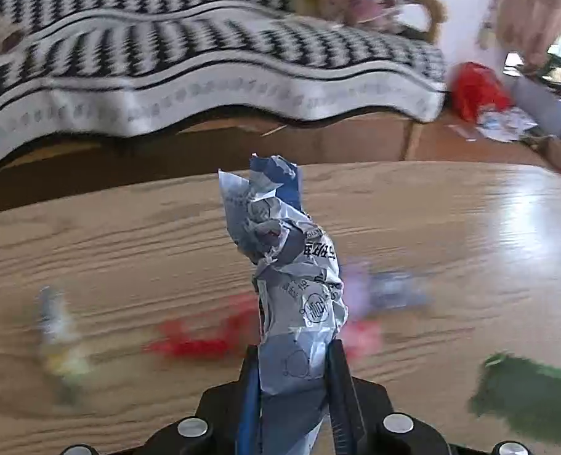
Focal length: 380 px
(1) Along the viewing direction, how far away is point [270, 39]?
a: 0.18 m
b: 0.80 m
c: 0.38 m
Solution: b
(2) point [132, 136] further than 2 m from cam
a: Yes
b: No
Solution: b
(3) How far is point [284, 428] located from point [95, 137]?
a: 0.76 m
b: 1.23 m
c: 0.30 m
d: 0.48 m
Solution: a
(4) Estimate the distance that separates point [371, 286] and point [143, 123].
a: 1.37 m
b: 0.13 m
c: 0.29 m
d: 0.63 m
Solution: d
